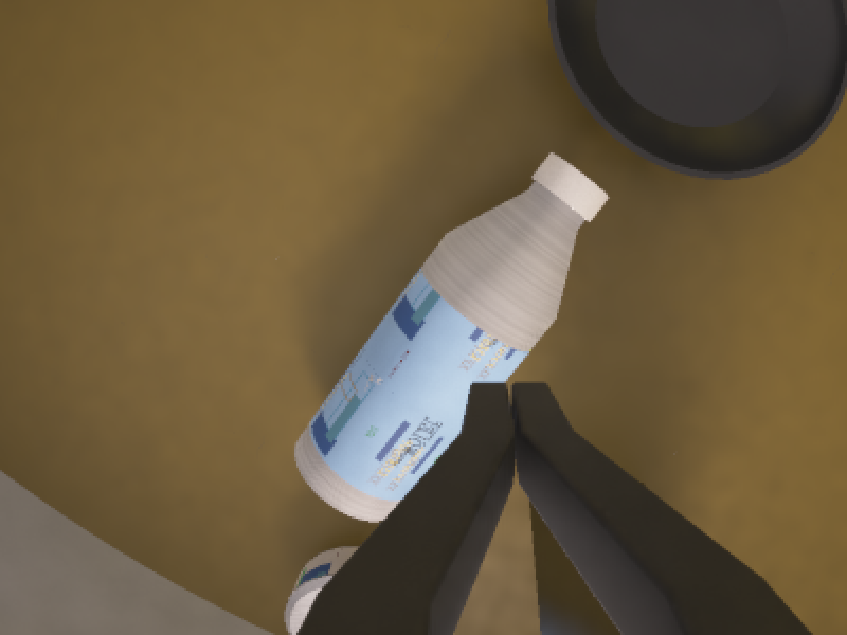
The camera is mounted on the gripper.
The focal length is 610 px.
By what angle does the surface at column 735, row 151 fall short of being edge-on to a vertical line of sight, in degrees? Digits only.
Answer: 44
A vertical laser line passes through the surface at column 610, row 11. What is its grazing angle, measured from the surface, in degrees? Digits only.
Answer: 90
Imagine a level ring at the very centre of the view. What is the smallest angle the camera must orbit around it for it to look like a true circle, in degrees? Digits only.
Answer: 16
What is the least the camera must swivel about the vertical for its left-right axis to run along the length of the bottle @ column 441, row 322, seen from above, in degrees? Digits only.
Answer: 54
